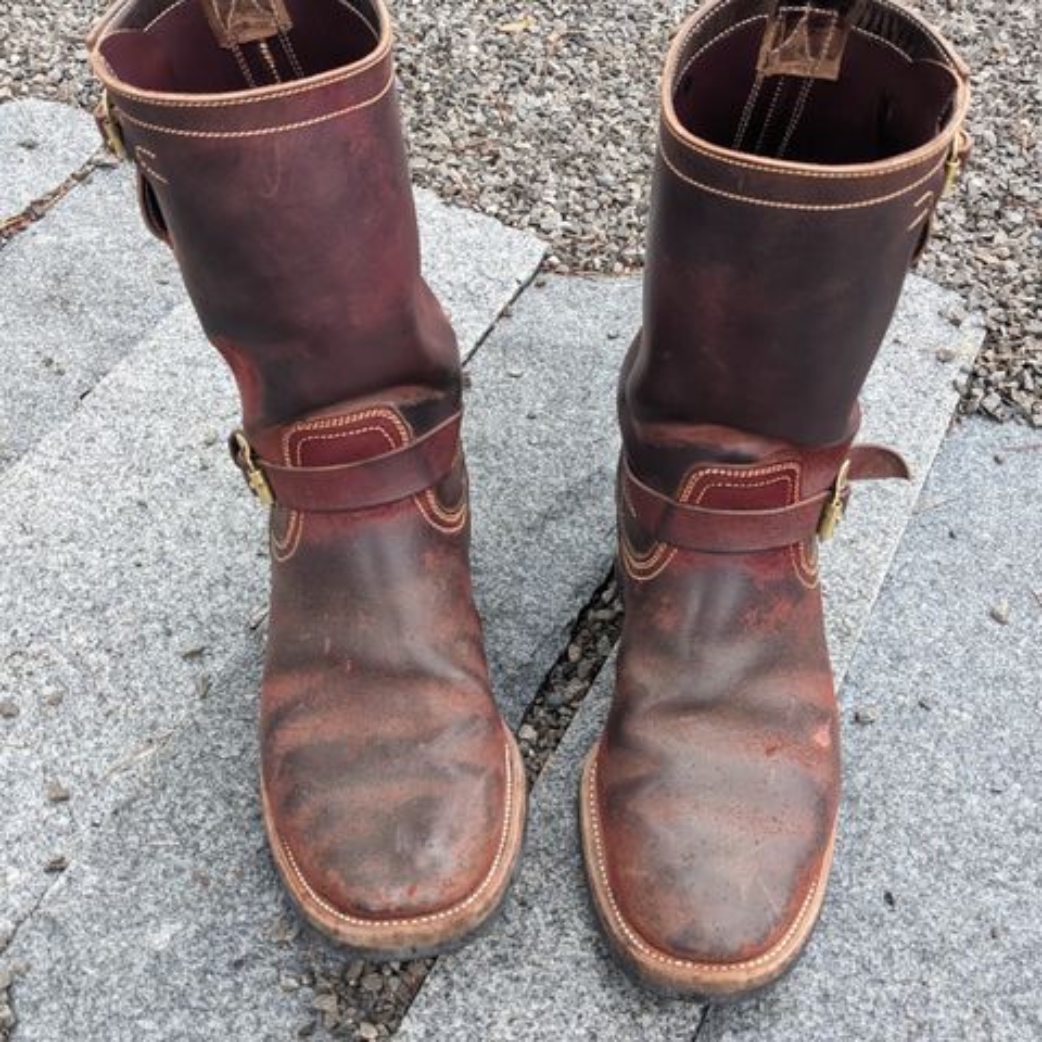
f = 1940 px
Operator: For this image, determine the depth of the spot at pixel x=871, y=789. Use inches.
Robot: Around 35.7 in.
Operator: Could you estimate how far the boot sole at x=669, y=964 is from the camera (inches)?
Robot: Around 31.3 in.
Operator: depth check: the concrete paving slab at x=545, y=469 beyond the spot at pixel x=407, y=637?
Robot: Yes.
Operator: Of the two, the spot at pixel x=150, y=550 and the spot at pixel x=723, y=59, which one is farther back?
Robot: The spot at pixel x=150, y=550.
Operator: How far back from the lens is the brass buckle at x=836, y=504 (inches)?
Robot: Around 33.3 in.
